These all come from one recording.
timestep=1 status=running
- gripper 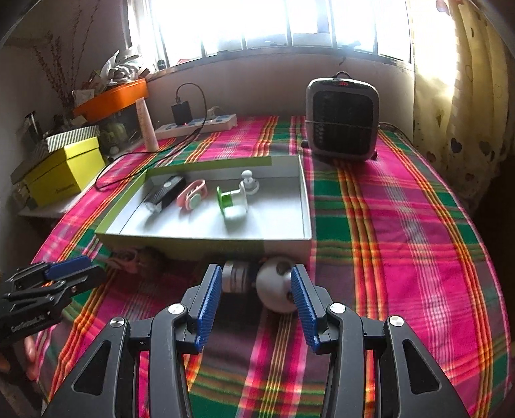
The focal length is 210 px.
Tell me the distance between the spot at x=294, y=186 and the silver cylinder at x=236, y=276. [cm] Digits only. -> 15.4
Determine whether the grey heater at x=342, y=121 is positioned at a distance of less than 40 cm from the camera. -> yes
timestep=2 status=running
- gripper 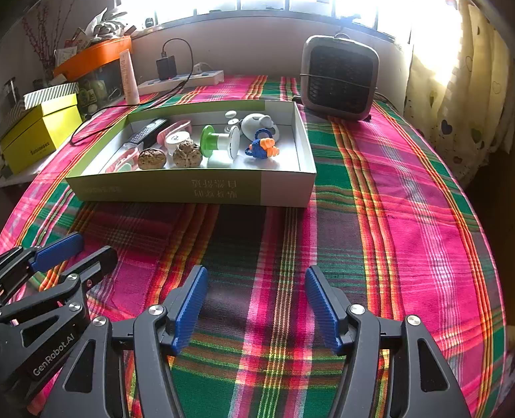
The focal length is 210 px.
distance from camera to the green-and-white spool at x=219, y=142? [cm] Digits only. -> 18.2
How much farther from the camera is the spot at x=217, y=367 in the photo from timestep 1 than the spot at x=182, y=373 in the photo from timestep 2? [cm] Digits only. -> 3.2
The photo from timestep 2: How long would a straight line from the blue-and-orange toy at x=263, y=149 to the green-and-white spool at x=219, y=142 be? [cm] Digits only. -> 4.2
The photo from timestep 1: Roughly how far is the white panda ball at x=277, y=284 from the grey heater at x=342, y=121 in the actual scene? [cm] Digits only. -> 25.2
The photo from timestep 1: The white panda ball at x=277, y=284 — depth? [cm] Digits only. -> 14.0
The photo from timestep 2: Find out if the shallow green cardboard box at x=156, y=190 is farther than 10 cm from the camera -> yes
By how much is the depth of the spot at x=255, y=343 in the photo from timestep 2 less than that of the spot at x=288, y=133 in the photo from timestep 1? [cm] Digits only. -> 33.2
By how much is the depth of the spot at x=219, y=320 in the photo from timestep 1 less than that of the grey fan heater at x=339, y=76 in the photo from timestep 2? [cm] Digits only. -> 9.1
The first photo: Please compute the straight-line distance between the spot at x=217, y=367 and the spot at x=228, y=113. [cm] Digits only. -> 65.7
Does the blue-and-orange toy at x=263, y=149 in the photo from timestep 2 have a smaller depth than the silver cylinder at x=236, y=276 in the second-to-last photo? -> no
